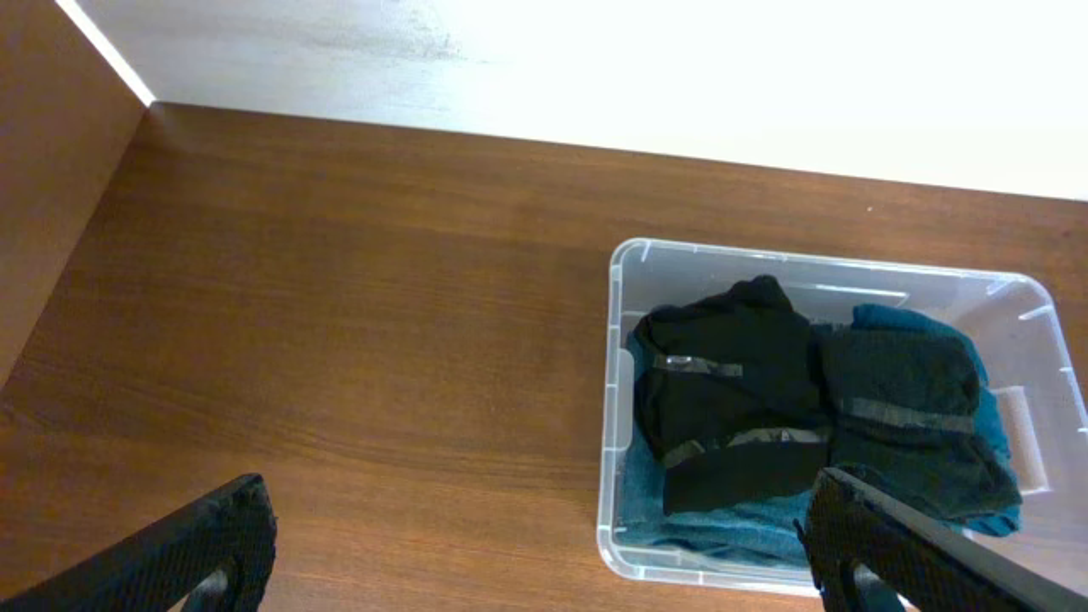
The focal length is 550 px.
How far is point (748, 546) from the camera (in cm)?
42.9
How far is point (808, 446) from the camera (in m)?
0.428
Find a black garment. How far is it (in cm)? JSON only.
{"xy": [731, 417], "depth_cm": 44.6}
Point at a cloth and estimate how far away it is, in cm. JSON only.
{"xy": [874, 317], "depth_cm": 51.4}
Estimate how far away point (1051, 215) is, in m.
0.678
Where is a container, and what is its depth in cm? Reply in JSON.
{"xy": [995, 305], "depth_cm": 51.9}
